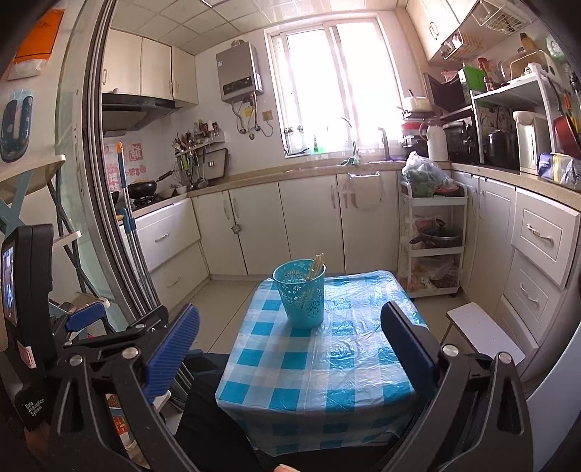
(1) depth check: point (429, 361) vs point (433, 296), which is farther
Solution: Point (433, 296)
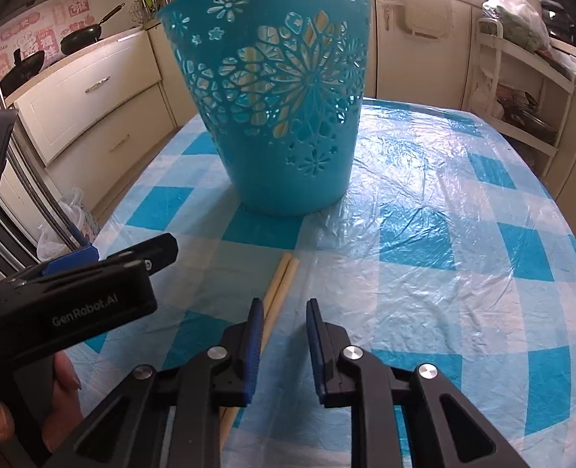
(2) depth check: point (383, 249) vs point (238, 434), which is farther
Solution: Point (383, 249)
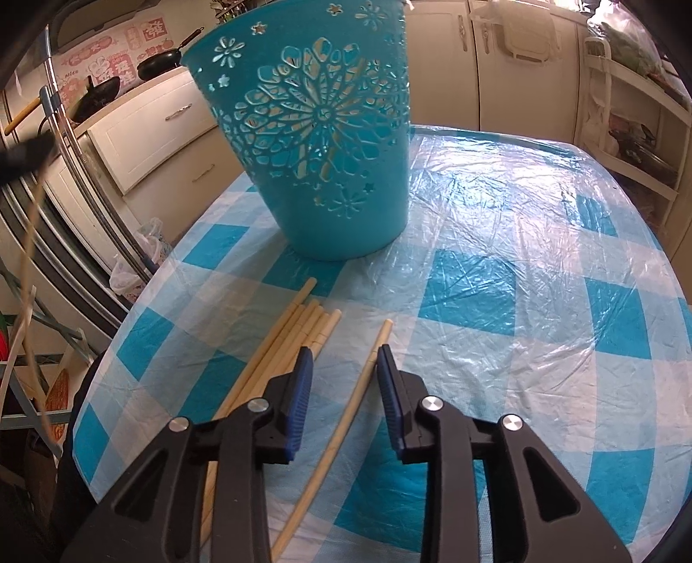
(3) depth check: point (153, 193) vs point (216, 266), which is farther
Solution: Point (153, 193)
